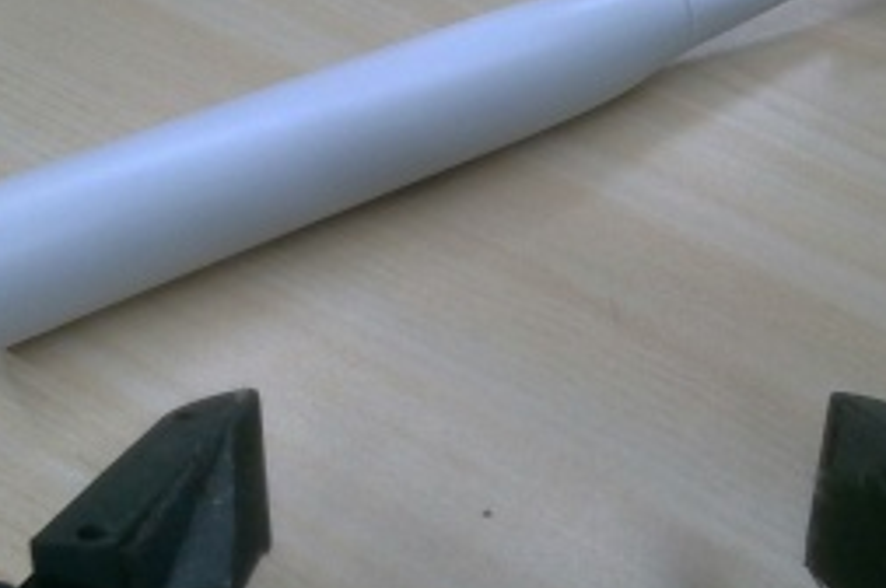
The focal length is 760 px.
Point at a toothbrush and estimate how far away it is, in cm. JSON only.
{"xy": [306, 148], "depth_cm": 13.6}
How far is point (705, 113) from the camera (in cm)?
16.8
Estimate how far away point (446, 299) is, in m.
0.14
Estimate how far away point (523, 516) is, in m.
0.13
